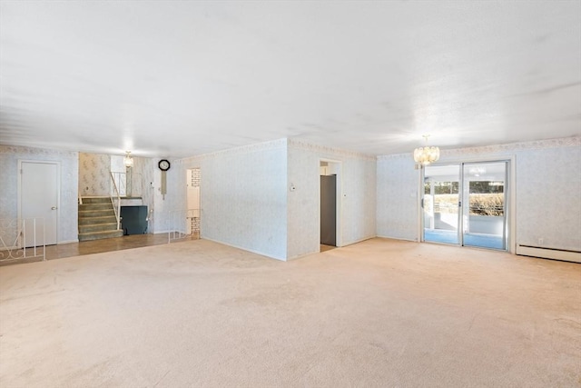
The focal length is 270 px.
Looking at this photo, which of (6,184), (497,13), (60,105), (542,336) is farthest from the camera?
(6,184)

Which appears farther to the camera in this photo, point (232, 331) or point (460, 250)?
point (460, 250)

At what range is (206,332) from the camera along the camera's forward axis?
8.63 feet

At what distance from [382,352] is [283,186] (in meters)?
3.48

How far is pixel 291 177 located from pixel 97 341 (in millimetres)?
3821

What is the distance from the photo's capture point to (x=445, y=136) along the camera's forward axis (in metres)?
5.02

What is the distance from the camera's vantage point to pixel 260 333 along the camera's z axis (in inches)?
103

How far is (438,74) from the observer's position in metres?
2.38

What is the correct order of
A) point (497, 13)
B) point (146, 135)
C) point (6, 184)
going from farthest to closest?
1. point (6, 184)
2. point (146, 135)
3. point (497, 13)

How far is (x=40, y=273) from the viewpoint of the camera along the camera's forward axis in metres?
4.42

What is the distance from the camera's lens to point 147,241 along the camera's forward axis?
288 inches

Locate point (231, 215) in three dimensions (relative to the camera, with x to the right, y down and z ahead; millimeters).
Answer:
(-1454, 541, 6621)

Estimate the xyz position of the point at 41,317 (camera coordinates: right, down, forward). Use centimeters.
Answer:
(-271, 134, 290)

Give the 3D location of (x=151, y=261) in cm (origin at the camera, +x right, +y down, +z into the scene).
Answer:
(-273, 131, 522)

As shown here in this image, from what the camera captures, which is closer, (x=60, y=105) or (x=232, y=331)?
(x=232, y=331)

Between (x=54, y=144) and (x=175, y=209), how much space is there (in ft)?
12.0

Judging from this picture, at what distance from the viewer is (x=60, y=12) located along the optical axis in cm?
154

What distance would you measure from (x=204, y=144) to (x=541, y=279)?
6.68 meters

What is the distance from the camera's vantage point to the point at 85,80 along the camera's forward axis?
2514mm

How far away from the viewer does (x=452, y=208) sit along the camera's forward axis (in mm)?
6965

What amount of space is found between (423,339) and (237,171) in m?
5.06

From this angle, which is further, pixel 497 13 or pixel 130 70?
pixel 130 70

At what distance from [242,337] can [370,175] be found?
6.29 metres
